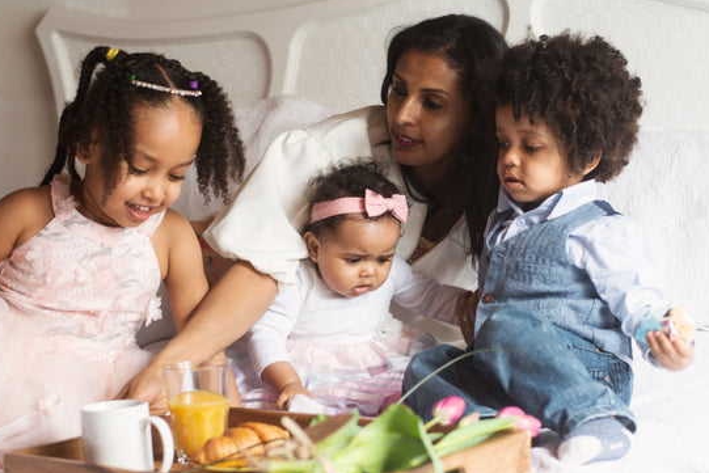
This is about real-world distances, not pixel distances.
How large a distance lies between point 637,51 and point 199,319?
1304mm

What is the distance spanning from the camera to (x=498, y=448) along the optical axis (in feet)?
3.07

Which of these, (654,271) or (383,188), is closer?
(654,271)

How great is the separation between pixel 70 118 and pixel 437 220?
2.48ft

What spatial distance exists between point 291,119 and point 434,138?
52 cm

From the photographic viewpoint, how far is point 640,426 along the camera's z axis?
1.19 m

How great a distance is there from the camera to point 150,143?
1.34m

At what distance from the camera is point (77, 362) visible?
1.34 meters

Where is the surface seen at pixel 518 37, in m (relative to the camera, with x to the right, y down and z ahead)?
(0.41, -0.50, 2.17)

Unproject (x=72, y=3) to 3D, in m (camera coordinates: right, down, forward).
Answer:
(-0.91, -0.75, 2.76)

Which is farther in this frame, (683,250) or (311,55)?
(311,55)

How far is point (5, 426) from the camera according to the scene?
1.09m

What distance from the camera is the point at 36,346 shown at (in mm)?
1322

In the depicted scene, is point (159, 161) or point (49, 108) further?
point (49, 108)

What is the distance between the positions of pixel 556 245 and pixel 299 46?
131 centimetres

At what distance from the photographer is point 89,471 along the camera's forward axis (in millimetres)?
891

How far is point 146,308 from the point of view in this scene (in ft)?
4.90

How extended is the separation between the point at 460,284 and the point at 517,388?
1.88 ft

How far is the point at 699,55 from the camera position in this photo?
2067 millimetres

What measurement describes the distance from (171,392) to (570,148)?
0.74m

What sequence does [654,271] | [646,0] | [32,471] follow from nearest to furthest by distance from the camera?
[32,471] → [654,271] → [646,0]

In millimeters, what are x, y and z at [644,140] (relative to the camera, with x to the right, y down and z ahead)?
(603, -199, 1799)

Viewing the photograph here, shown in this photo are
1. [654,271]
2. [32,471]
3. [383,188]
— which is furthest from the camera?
[383,188]
